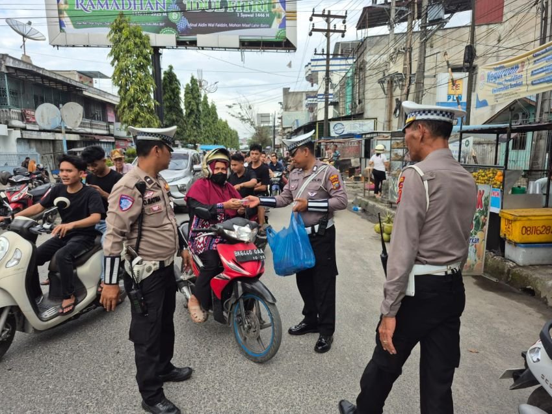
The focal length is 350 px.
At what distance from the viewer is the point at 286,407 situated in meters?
2.45

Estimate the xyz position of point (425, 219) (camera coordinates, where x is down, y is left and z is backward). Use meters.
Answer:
(0.06, -0.73, -1.71)

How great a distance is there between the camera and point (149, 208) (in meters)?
2.33

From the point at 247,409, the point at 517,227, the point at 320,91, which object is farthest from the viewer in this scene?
the point at 320,91

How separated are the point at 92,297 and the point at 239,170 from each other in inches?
138

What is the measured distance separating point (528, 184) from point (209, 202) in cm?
625

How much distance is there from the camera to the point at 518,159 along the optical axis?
11.2 meters

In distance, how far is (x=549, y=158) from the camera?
6.41 m

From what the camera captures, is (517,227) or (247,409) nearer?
(247,409)

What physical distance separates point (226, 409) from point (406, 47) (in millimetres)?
16531

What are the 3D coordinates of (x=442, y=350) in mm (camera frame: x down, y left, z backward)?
(747, -865, -1828)

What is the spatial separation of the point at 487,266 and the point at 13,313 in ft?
19.3

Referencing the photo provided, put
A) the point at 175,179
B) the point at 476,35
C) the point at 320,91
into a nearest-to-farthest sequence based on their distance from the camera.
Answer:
the point at 175,179, the point at 476,35, the point at 320,91

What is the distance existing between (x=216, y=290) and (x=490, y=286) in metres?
3.91

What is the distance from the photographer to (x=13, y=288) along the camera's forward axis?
2.94m

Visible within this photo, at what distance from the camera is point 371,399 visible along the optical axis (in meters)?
2.01

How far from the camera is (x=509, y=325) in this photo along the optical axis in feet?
12.2

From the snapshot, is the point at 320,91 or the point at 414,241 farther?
the point at 320,91

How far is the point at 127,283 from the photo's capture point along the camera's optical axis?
2.47 meters

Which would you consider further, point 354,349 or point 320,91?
point 320,91

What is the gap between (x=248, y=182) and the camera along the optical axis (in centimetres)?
623

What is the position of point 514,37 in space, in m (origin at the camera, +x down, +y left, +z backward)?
(-9.23, -12.98, -19.12)

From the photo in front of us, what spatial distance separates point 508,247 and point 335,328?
310 centimetres
